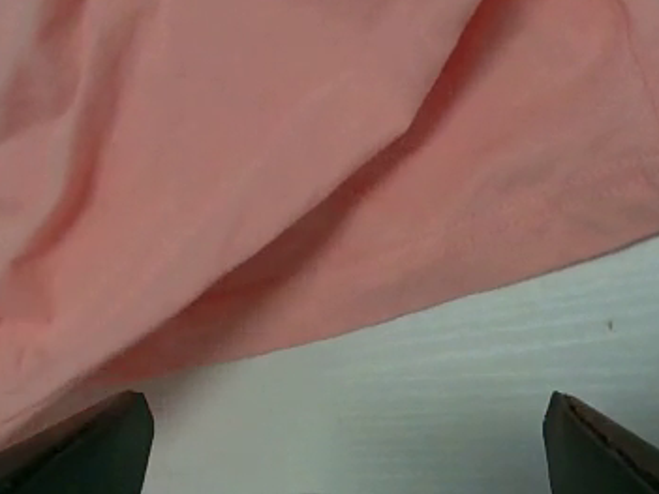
<question>Give the lateral move that would center the gripper on the pink cloth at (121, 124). Use inches.</question>
<answer>Left by 3.6 inches.</answer>
<question>gripper pushed 4 inches where it points... still short of the pink cloth?</question>
<answer>Yep.</answer>
